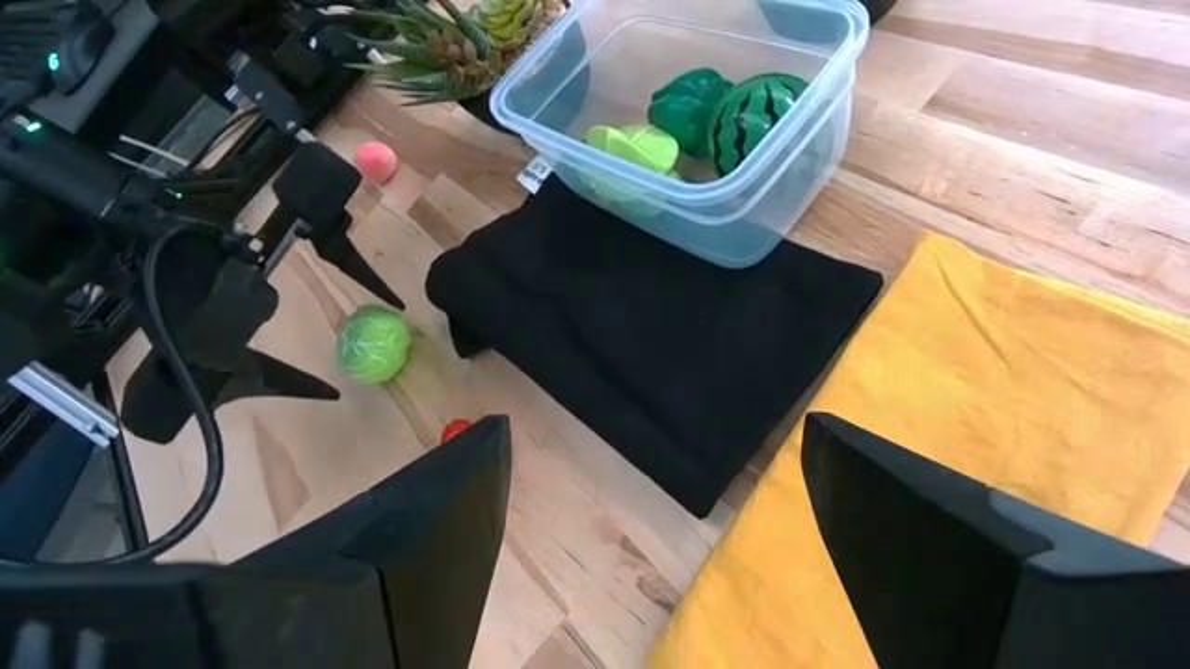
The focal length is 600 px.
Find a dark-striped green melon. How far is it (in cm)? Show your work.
Position in the image: (753, 104)
Opposite edges: (711, 155), (780, 75)
Span in the image = sqrt((780 - 711)^2 + (155 - 75)^2) = 106 px
Actual span ≈ 4.9 cm
Distance = focal length * actual span / span in the image = 600 * 4.9 / 106 = 27.7 cm
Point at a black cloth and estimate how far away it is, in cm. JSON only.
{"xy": [675, 346], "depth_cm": 31.1}
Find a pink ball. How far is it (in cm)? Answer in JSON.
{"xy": [374, 157], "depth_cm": 50.2}
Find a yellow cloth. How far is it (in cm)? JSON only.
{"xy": [1014, 372], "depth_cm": 24.2}
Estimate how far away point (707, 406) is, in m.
0.29
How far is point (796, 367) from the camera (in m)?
0.28
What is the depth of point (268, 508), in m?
0.41
